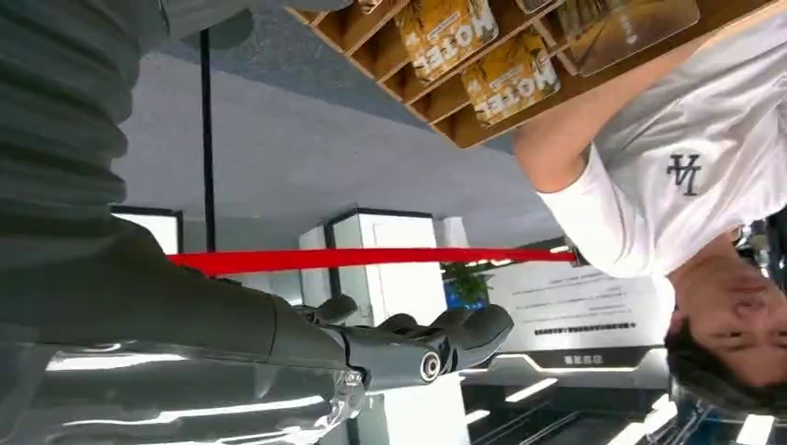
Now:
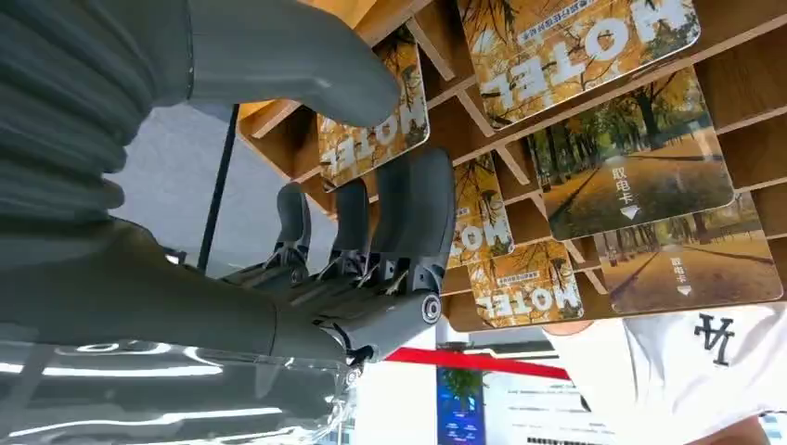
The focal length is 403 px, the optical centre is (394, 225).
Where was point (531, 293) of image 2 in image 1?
[517, 85]
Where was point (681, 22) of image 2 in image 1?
out of view
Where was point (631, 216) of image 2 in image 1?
out of view
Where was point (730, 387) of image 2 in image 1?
[702, 213]
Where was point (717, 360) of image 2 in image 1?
[687, 192]
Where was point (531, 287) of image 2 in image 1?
[517, 80]
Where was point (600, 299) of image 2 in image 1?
[573, 79]
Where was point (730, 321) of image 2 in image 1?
[697, 156]
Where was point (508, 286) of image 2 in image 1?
[498, 87]
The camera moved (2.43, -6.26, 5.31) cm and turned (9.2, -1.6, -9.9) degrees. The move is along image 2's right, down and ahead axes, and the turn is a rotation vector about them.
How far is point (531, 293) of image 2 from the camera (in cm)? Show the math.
Match in image 1: (517, 85)
Lens distortion: small
With the camera's turn undone = (517, 85) rotated by (-9.2, 1.6, 9.9) degrees = (541, 176)
Disparity in y = 176 - 293 = -117 px
Pixels from centre = 176 - 225 = -49 px
Depth = (focal length * move down - pixels from centre * move ahead) / disparity = (403 * (-6.26) - (-49) * 5.31) / (-117) = (-2522.78 - (-260.19)) / (-117) = -2262.59 / (-117) = 19.3 cm
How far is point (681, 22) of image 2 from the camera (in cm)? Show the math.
Match in image 1: out of view, so can't triangulate
Estimated depth ≈ 8.8 cm
